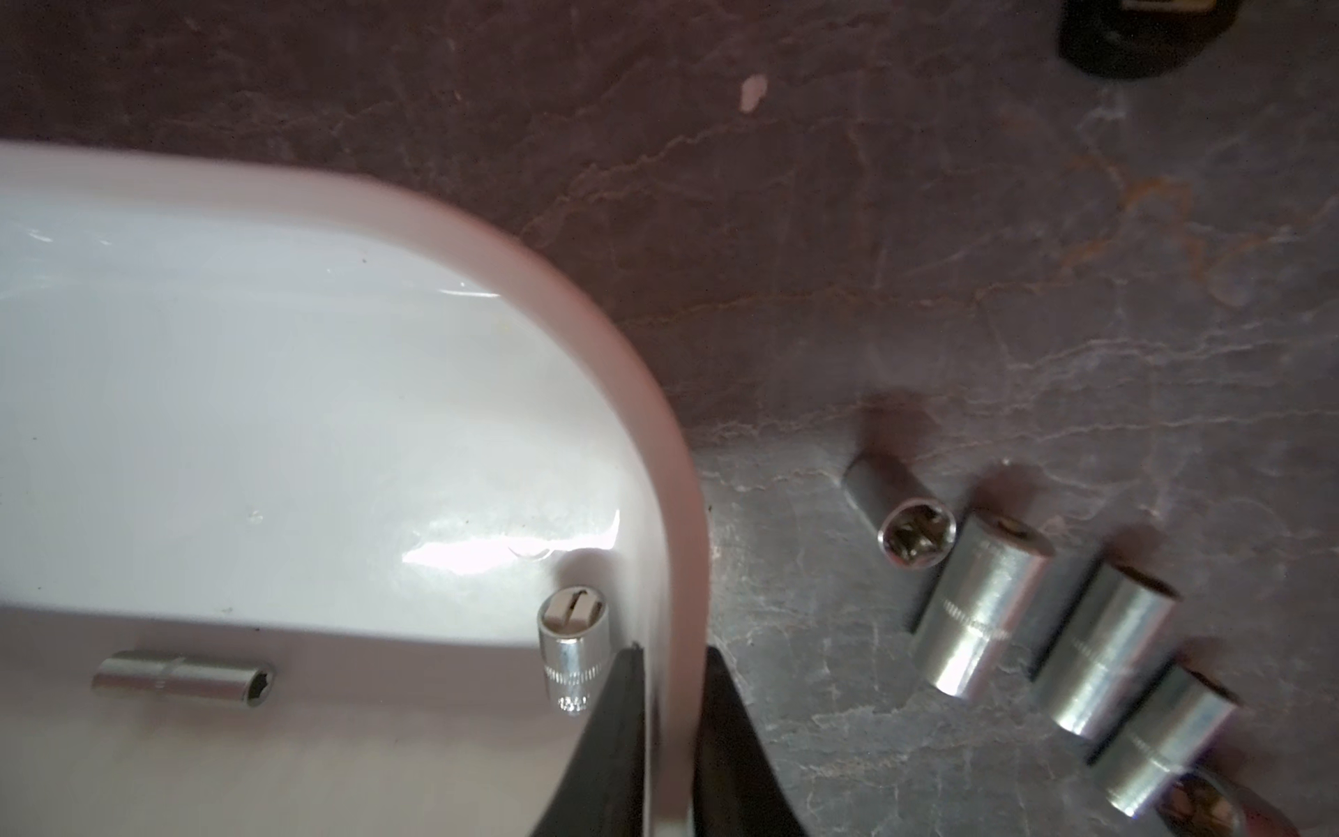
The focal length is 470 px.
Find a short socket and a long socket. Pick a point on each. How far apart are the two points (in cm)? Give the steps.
Short socket: at (573, 653), depth: about 12.5 cm
Long socket: at (186, 678), depth: about 14.0 cm
Offset across the image: about 11.9 cm
Depth offset = 14.0 - 12.5 = 1.5 cm
Total distance = sqrt(offset across the image^2 + depth offset^2) = sqrt(11.9^2 + 1.5^2) = 12.0 cm
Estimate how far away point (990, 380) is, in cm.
12.4
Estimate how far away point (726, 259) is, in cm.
11.6
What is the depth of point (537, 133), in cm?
10.8
